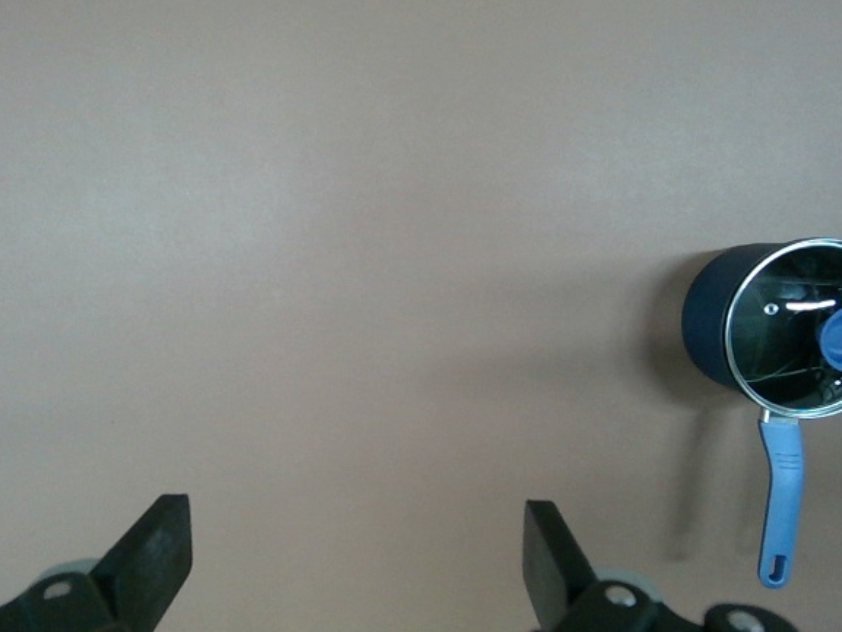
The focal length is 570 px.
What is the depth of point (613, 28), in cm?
57.3
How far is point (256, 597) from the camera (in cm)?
63.9
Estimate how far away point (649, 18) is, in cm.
57.3
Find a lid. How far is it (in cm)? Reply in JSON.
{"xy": [793, 312], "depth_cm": 58.0}
